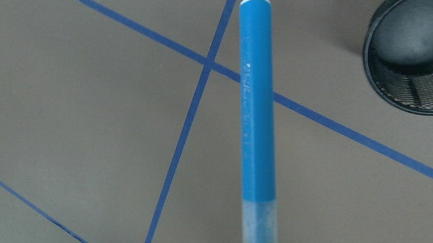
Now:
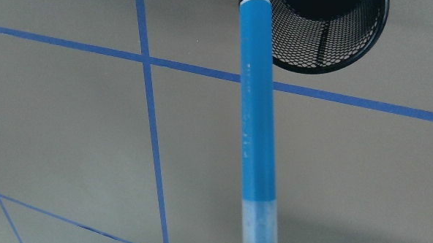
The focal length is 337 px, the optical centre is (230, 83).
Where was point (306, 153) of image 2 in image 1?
[336, 200]
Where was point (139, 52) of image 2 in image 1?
[205, 55]
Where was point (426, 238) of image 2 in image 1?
out of view
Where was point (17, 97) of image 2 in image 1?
[51, 64]
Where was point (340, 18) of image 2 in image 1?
[421, 76]
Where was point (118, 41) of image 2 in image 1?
[188, 39]
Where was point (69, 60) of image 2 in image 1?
[128, 42]
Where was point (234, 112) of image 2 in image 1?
[278, 139]
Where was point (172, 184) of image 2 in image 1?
[179, 198]
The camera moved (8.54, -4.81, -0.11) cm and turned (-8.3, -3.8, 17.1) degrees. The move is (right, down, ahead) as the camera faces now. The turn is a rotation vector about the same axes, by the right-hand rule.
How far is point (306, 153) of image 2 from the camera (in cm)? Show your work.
Same point in image 1: (336, 200)
Lens distortion: small
With the camera's turn undone = (336, 200) rotated by (8.3, 3.8, -17.1) degrees = (380, 112)
Disparity in x = 380 - 306 = 74 px
Pixels from centre = 380 - 230 = 150 px
Depth = (focal length * move right - pixels from centre * move ahead) / disparity = (337 * 8.54 - 150 * (-0.11)) / 74 = (2877.98 - (-16.5)) / 74 = 2894.48 / 74 = 39.1 cm
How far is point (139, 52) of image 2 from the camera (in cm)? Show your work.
Same point in image 1: (205, 55)
Lens distortion: small
With the camera's turn undone = (205, 55) rotated by (8.3, 3.8, -17.1) degrees = (212, 11)
Disparity in x = 212 - 139 = 73 px
Pixels from centre = 212 - 230 = -18 px
Depth = (focal length * move right - pixels from centre * move ahead) / disparity = (337 * 8.54 - (-18) * (-0.11)) / 73 = (2877.98 - 1.98) / 73 = 2876 / 73 = 39.4 cm
